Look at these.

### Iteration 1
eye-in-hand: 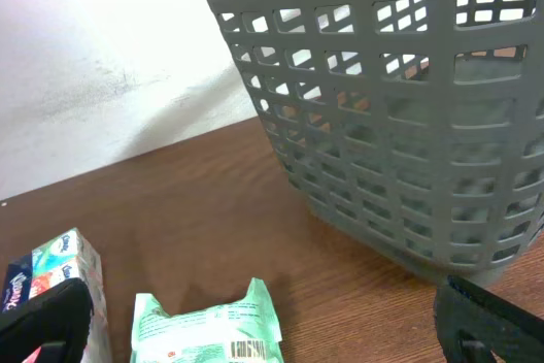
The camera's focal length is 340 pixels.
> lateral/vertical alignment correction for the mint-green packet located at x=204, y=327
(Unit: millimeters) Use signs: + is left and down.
+47, +123

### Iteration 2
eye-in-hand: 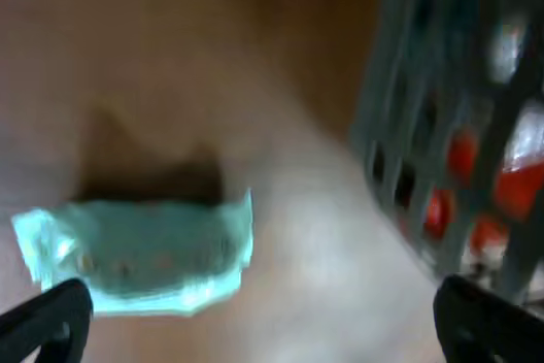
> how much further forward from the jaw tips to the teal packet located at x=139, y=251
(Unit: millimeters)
65
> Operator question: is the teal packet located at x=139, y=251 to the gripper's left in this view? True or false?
True.
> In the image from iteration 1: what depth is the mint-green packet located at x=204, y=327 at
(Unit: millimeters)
232
